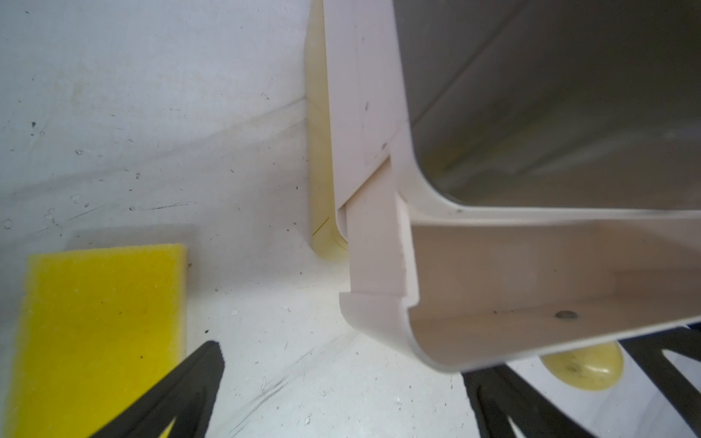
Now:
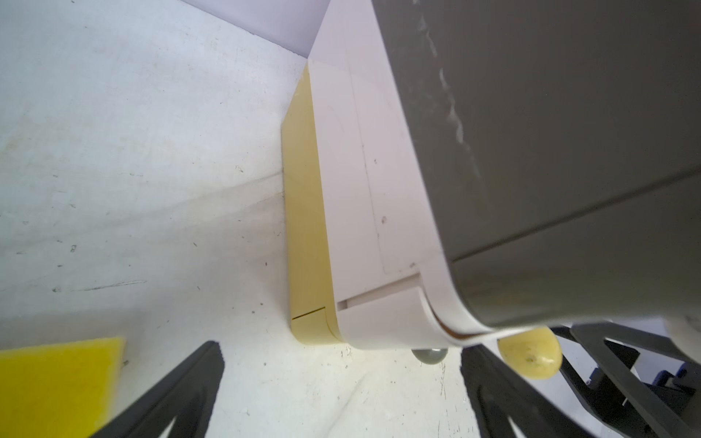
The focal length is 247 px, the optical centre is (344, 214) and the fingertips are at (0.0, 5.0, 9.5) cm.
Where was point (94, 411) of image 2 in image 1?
[169, 293]
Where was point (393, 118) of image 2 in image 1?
out of view
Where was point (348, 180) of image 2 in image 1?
[345, 72]
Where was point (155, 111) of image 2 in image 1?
[182, 45]
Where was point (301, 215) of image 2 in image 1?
[318, 138]
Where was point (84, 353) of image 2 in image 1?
[156, 254]
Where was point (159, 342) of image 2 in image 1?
[213, 251]
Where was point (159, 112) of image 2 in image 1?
[186, 45]
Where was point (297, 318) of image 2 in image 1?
[315, 234]
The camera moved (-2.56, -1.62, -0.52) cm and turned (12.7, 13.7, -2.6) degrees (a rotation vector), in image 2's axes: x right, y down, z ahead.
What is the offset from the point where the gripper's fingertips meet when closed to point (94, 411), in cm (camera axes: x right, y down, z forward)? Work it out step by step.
Same point in image 1: (169, 293)
Lens distortion: small
Corrected for the turn = (169, 293) rotated by (-12.7, -13.7, 2.6) degrees = (21, 378)
Disparity in x = 21 - 94 = -73 px
Pixels from centre = 21 - 344 = -323 px
Depth = (focal length × move right - pixels from centre × move ahead) / disparity = (247 × (-2.56) - (-323) × (-0.52)) / (-73) = (-632.32 - 167.96) / (-73) = -800.28 / (-73) = 11.0 cm
Right of the camera ≈ -11.2 cm
Down from the camera ≈ 8.3 cm
Offset = (right, down, depth) - fingertips = (-11.2, 8.3, 11.0) - (0.0, 5.0, 9.5) = (-11.2, 3.3, 1.5) cm
Between the fingers? no
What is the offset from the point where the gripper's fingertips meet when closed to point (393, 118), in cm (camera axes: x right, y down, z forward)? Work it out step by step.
Same point in image 1: out of view, so can't triangulate
Depth by eye ≈ 9.1 cm
Right of the camera = (x - centre x) × depth / focal length = (393 - 344) × 9.1 / 247 = 1.8 cm
Down from the camera = (y - centre y) × depth / focal length = (118 - 214) × 9.1 / 247 = -3.5 cm
Offset = (right, down, depth) - fingertips = (1.8, -3.5, 9.1) - (0.0, 5.0, 9.5) = (1.8, -8.5, -0.4) cm
Between the fingers? no
